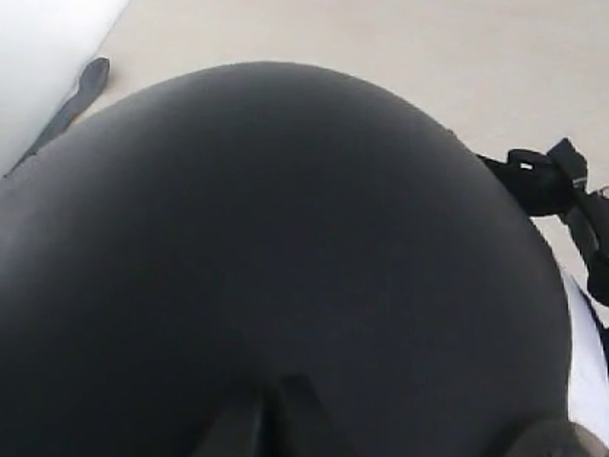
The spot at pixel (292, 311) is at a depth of 126 millimetres.
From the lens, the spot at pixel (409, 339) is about 128 millimetres away.
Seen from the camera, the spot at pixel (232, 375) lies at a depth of 120 millimetres.
